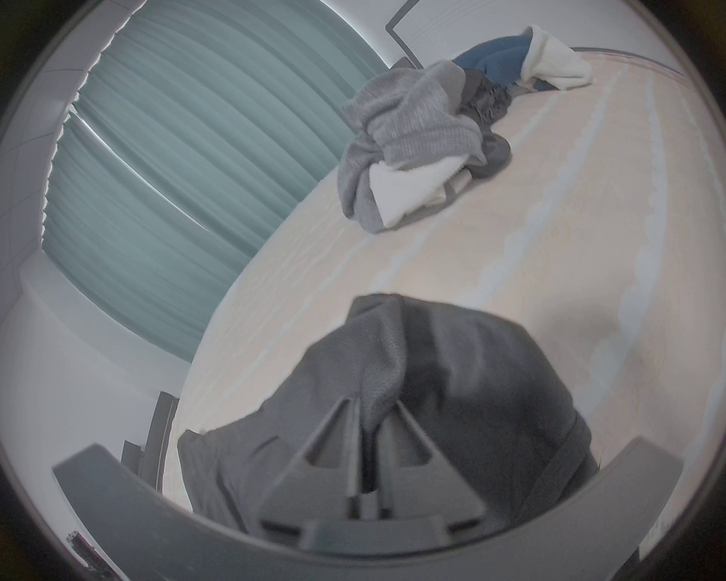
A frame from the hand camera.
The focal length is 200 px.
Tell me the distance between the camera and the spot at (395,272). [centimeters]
16.3 centimetres
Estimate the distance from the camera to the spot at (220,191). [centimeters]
106.7 centimetres
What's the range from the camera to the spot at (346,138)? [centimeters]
111.1 centimetres
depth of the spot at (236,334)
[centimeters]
40.8 centimetres
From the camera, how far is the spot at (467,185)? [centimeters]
15.8 centimetres
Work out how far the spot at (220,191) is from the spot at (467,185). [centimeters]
151.3 centimetres
